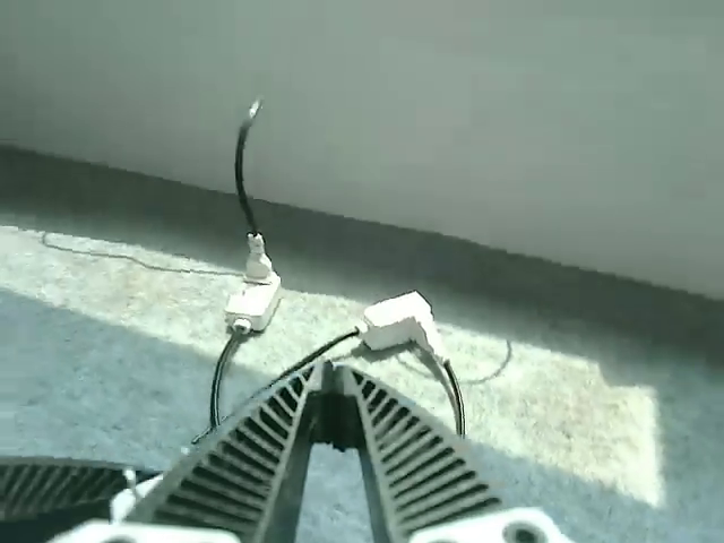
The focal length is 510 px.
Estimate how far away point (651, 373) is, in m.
0.368
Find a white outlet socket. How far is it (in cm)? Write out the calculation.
Position in the image: (398, 320)
Edges: (363, 332), (430, 310)
Span in pixels = sqrt((430 - 363)^2 + (332 - 310)^2) = 71 px
True span ≈ 5.2 cm
Depth = focal length * true span / span in pixels = 510 * 5.2 / 71 = 37.4 cm
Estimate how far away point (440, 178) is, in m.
0.453
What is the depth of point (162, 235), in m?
0.467
